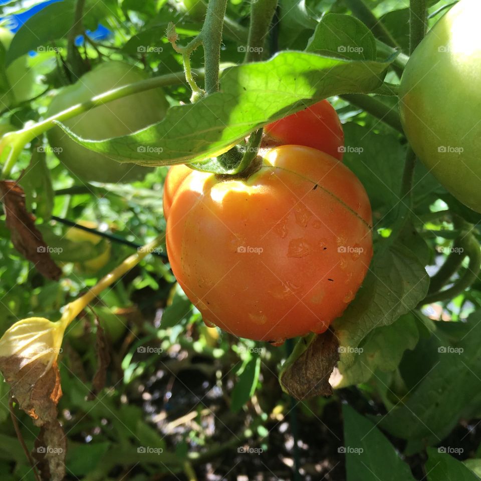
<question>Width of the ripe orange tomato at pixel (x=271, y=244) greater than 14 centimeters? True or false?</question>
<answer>false</answer>
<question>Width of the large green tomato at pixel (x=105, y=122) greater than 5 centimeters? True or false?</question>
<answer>true</answer>
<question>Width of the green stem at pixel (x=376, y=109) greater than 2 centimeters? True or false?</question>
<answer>false</answer>
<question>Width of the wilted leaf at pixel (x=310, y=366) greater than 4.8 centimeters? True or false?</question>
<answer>false</answer>
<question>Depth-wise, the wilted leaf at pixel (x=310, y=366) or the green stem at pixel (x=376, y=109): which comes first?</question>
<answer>The nearer one is the wilted leaf.</answer>
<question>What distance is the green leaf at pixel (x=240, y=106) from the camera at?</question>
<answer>28 centimeters.</answer>
